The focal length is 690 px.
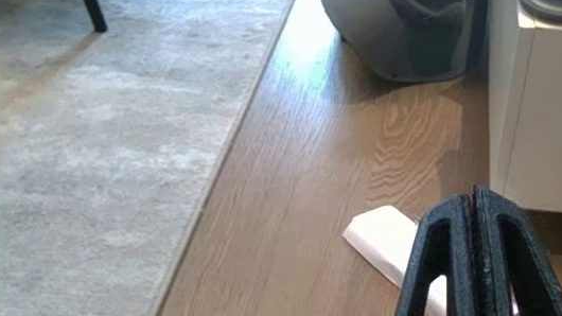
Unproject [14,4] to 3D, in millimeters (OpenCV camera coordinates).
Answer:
(-587, -338, 1748)

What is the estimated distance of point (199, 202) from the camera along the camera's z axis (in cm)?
118.9

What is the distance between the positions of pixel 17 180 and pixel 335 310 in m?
0.61

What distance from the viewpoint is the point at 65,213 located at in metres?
1.19

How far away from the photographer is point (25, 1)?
69.10 inches

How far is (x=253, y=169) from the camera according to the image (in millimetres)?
1246

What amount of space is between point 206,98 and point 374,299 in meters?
0.60

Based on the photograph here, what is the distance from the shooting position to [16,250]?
1133mm

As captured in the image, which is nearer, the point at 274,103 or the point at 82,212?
the point at 82,212

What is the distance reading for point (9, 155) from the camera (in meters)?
1.32

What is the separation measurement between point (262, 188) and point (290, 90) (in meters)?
0.30

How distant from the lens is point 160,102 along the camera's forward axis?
1416mm

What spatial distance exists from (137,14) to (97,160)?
1.695ft

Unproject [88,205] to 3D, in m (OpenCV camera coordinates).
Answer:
(-0.308, 0.082, 1.203)

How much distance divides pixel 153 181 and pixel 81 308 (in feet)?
0.91

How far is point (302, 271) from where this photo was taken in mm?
1052

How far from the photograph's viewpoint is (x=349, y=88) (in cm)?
142.6

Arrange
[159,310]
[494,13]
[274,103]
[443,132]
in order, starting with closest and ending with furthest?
[159,310] < [494,13] < [443,132] < [274,103]

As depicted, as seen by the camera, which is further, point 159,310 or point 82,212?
point 82,212

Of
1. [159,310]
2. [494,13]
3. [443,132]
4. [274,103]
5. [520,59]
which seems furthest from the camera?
[274,103]

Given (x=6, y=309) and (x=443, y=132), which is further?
(x=443, y=132)

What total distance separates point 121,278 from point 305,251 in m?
0.28

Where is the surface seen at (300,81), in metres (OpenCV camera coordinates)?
(0.045, -0.155, 1.455)
